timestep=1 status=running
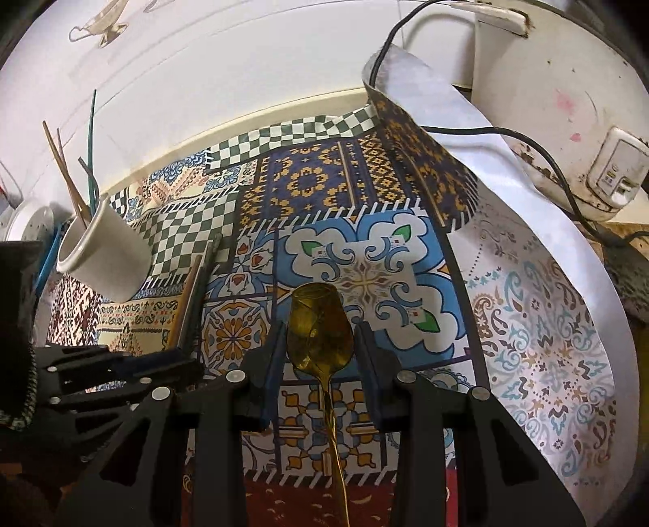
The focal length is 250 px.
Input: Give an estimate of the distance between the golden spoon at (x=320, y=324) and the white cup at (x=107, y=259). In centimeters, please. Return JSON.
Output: {"answer_cm": 21.3}
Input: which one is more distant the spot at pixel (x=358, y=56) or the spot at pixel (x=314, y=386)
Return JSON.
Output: {"answer": "spot at pixel (x=358, y=56)"}
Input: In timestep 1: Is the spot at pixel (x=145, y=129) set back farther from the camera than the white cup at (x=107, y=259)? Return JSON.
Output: {"answer": true}
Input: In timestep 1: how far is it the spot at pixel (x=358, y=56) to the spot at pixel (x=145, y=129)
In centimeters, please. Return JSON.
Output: {"answer_cm": 31.1}
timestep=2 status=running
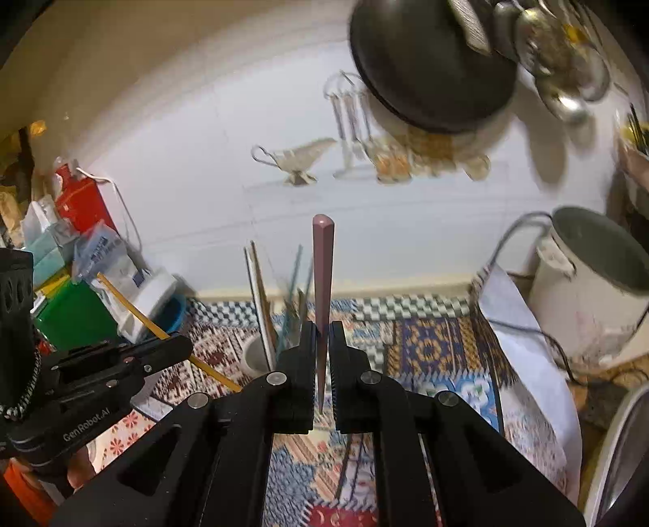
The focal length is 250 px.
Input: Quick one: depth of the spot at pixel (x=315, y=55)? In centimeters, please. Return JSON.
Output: {"answer_cm": 25.0}
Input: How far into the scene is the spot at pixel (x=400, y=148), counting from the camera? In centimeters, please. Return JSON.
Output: {"answer_cm": 31.6}
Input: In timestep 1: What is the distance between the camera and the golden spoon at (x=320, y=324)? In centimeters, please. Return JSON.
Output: {"answer_cm": 11.8}
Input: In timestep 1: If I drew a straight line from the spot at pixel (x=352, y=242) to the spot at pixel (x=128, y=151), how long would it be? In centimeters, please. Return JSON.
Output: {"answer_cm": 37.5}
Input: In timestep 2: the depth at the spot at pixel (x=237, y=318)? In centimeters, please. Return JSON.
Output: {"answer_cm": 52.6}
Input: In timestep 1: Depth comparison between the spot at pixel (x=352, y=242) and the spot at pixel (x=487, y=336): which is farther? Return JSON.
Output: {"answer": "spot at pixel (x=352, y=242)"}
